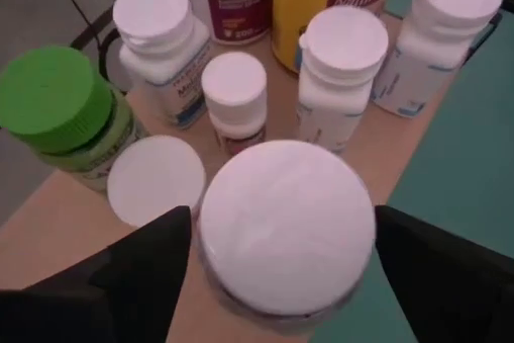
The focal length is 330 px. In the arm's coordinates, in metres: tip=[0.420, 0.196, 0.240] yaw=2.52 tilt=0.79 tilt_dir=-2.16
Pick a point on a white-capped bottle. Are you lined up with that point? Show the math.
White-capped bottle: at (287, 228)
Going straight down, the gripper lands at: (283, 221)
Gap right in the picture ≈ 0.000 m
Gap up in the picture ≈ -0.007 m
Picture right, in the arm's axes = (cos(yaw), sin(yaw)) = (cos(2.52), sin(2.52)) = (-0.813, 0.582)
Picture up, in the arm's axes = (-sin(yaw), cos(yaw)) = (-0.582, -0.813)
Move = gap right × picture right + gap up × picture up = 0.000 × (-0.813, 0.582) + (-0.007) × (-0.582, -0.813) = (0.004, 0.006) m
Goal = tip + move = (0.420, 0.196) + (0.004, 0.006) = (0.424, 0.202) m
Distance to move = √(0.004² + 0.006²) = 0.007 m
Lined up (within 0.02 m)? 0.007 < 0.02, so yes
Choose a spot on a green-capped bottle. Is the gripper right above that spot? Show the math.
Green-capped bottle: at (55, 95)
Going straight down, the gripper lands at: (283, 221)
Gap right in the picture ≈ -0.085 m
Gap up in the picture ≈ 0.046 m
Picture right, in the arm's axes = (cos(yaw), sin(yaw)) = (cos(2.52), sin(2.52)) = (-0.813, 0.582)
Picture up, in the arm's axes = (-sin(yaw), cos(yaw)) = (-0.582, -0.813)
Move = gap right × picture right + gap up × picture up = -0.085 × (-0.813, 0.582) + 0.046 × (-0.582, -0.813) = (0.042, -0.087) m
Goal = tip + move = (0.420, 0.196) + (0.042, -0.087) = (0.462, 0.109) m
Distance to move = √(0.042² + (-0.087)²) = 0.097 m
Lined up (within 0.02 m)? 0.097 ≥ 0.02, so no
